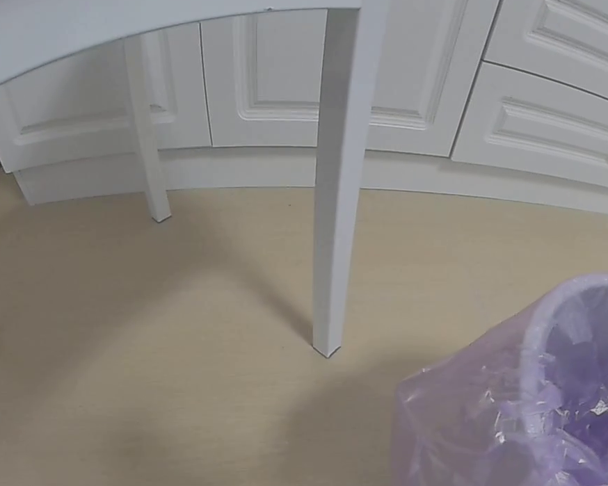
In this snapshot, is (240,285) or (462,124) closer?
(240,285)

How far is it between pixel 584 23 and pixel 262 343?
663mm

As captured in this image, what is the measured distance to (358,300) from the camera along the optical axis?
1.577 feet

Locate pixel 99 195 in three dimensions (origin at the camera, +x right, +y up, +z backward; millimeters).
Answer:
(-386, 103, -679)

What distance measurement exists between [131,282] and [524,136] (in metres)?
0.681

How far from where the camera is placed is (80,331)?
1.486 feet

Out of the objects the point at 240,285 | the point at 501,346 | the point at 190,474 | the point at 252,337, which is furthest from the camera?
the point at 240,285

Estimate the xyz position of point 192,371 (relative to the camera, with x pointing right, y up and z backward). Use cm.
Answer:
(-13.4, -14.1, -40.4)

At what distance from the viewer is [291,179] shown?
67.2 centimetres

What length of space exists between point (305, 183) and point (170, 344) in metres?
0.372

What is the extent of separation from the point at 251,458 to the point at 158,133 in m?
0.503

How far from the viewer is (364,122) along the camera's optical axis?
24.1 centimetres

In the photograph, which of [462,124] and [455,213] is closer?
[462,124]

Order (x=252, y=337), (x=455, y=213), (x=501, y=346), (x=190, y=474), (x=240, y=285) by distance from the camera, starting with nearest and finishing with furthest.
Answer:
(x=501, y=346) < (x=190, y=474) < (x=252, y=337) < (x=240, y=285) < (x=455, y=213)

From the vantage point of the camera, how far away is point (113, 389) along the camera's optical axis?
0.390m

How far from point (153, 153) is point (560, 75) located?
638 mm

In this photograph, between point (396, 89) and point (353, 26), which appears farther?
point (396, 89)

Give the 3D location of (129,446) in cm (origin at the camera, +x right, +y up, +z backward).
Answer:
(-19.7, -20.0, -33.8)

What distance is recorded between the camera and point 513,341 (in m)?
0.158

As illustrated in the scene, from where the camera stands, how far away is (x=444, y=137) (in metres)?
0.592

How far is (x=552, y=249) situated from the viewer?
1.878 feet

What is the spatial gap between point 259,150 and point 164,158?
16.3 centimetres

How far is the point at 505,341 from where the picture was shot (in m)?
0.164
